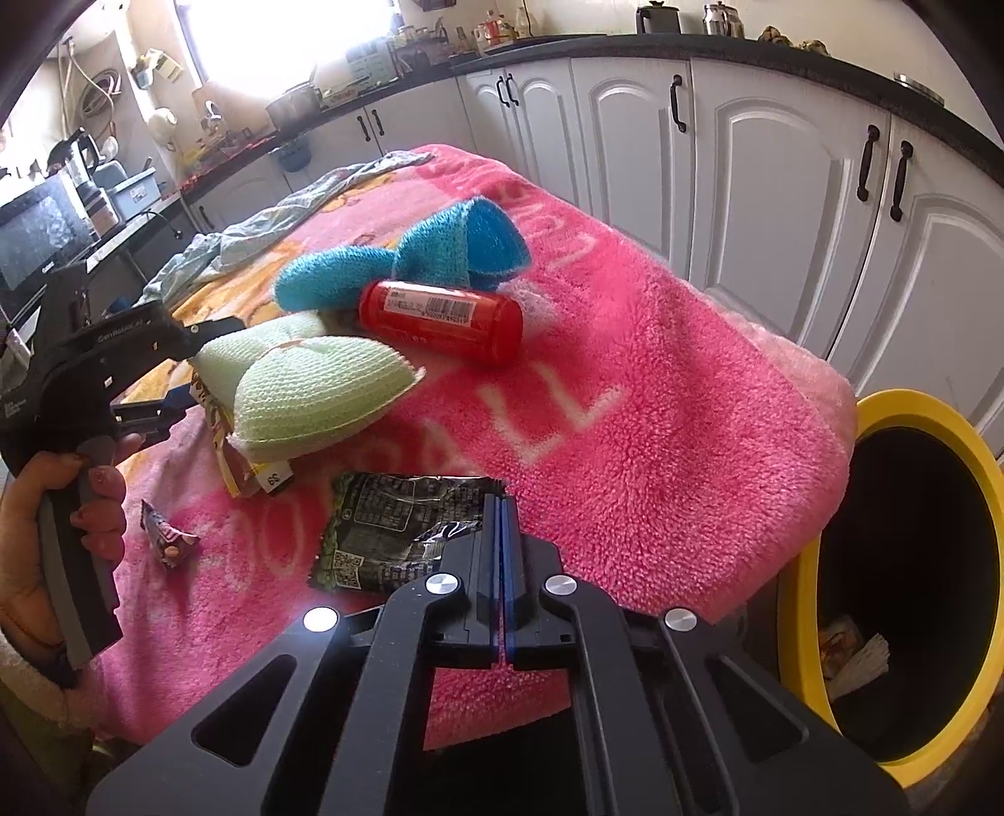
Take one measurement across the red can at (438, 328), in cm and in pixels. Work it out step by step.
Actual span ≈ 3.1 cm
Endpoints: (436, 350), (444, 288)
Span in the image = √((444 - 436)² + (350 - 288)²) = 63 px
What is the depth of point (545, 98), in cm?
86.0
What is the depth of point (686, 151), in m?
0.583
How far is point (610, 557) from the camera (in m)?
0.116
